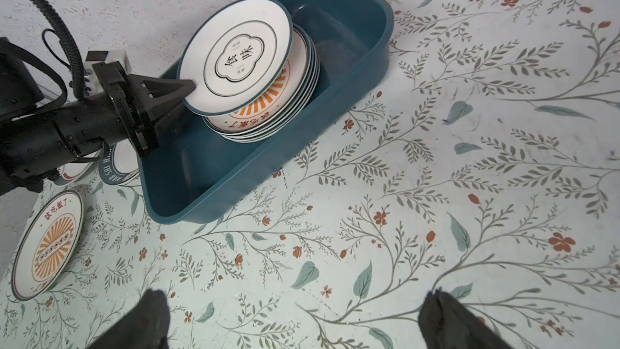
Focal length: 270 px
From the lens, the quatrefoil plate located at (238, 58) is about 37 centimeters away.
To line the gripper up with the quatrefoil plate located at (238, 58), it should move 8 centimeters left and 3 centimeters up.
